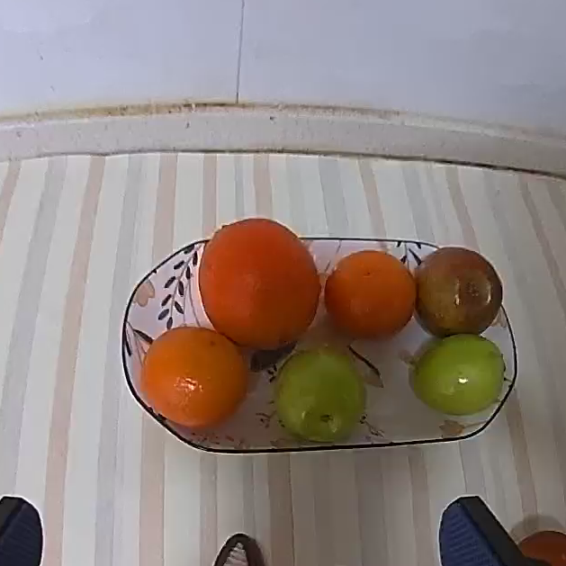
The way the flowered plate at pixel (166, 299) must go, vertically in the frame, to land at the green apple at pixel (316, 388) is down.
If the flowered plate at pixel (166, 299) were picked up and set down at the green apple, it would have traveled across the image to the right.
